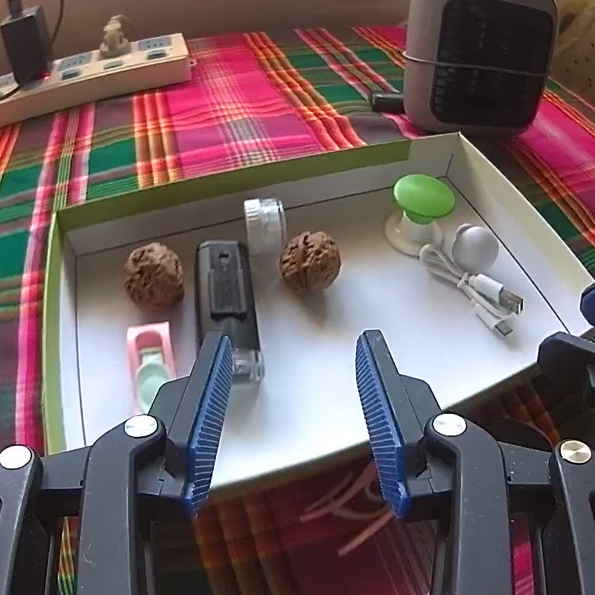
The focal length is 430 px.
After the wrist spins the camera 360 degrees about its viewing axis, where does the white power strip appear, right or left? left
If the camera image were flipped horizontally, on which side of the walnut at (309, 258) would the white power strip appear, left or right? right
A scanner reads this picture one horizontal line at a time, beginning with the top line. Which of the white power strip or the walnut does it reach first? the white power strip
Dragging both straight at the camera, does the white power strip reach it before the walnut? no
